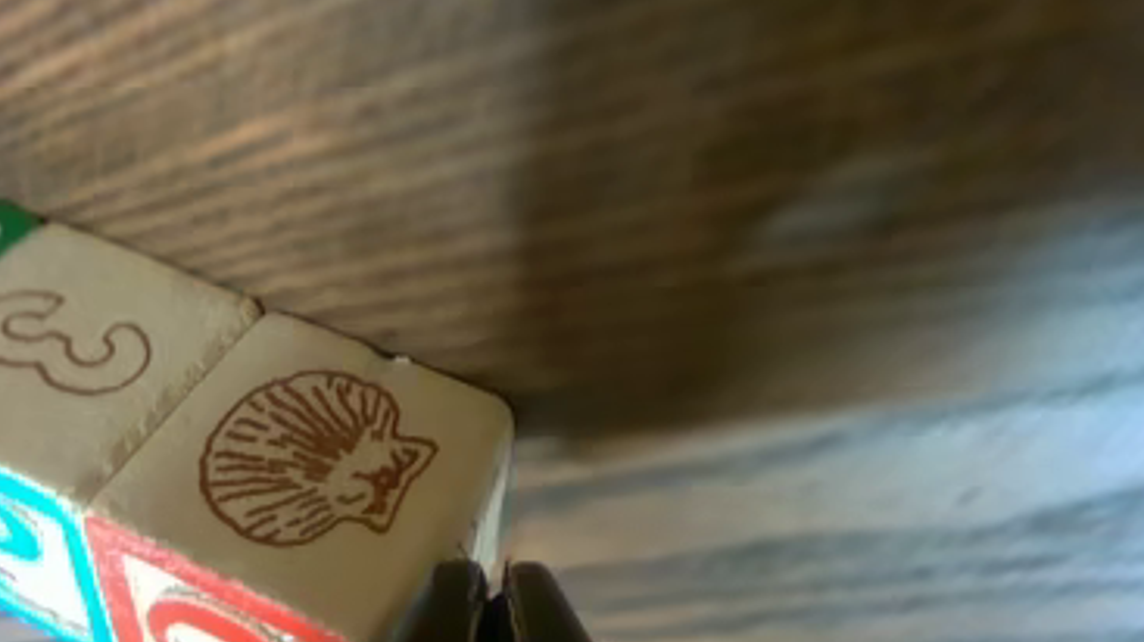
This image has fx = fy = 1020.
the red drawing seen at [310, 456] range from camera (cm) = 10
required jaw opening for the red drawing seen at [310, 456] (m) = 0.02
